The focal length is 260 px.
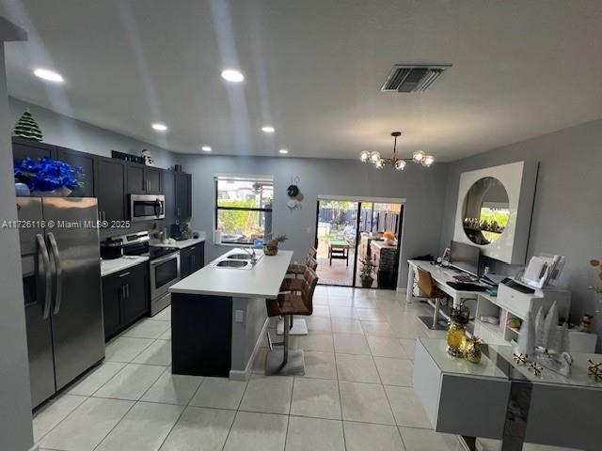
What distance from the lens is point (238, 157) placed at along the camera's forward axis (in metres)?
5.37

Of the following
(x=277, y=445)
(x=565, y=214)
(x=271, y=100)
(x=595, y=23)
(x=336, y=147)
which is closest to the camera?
(x=595, y=23)

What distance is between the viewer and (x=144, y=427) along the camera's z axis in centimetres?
200

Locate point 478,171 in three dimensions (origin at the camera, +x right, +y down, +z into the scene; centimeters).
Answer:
(265, -81, 391)

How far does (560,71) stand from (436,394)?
2.09 meters

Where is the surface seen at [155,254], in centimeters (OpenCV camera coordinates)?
(-216, 43, 389)

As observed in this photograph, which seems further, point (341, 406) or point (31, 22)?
point (341, 406)

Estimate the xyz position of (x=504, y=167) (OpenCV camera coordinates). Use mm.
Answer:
(2609, -741, 3346)

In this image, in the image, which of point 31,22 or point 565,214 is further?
point 565,214

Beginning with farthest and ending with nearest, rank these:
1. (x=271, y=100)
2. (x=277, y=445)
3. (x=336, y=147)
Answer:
1. (x=336, y=147)
2. (x=271, y=100)
3. (x=277, y=445)

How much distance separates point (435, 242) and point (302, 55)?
15.8 ft

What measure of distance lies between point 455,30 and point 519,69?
0.66 m

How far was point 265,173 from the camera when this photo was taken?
17.6 feet

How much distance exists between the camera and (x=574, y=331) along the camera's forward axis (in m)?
2.30

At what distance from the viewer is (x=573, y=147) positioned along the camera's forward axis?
263 cm

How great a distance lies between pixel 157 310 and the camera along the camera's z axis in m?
3.94

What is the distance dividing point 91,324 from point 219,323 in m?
1.27

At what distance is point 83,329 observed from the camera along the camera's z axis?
8.15ft

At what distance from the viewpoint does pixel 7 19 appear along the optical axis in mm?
1325

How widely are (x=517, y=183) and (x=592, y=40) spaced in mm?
2235

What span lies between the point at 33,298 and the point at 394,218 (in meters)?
5.37

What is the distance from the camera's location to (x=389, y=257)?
18.1ft

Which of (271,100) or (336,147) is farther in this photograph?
(336,147)
